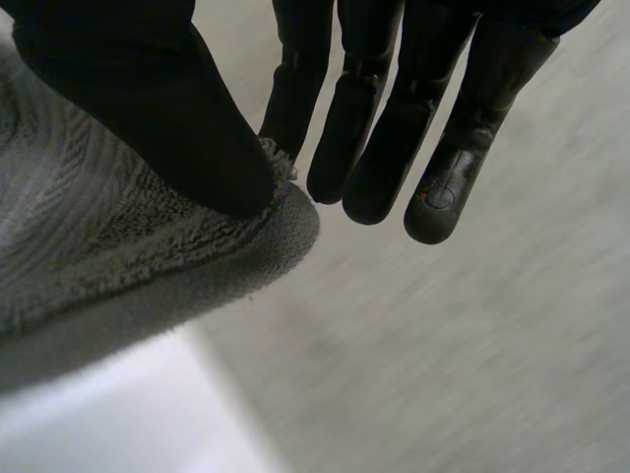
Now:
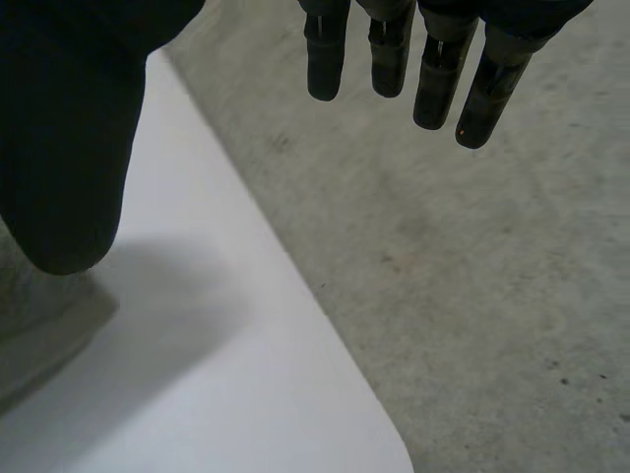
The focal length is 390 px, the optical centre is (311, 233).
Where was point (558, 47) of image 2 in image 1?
[391, 220]
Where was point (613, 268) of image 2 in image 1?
[456, 401]
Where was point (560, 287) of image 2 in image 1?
[418, 420]
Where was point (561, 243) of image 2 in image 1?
[413, 381]
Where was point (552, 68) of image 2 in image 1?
[389, 236]
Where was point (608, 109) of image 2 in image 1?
[434, 269]
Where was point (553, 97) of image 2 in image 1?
[393, 258]
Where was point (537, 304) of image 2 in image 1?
[401, 437]
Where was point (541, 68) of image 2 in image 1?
[381, 235]
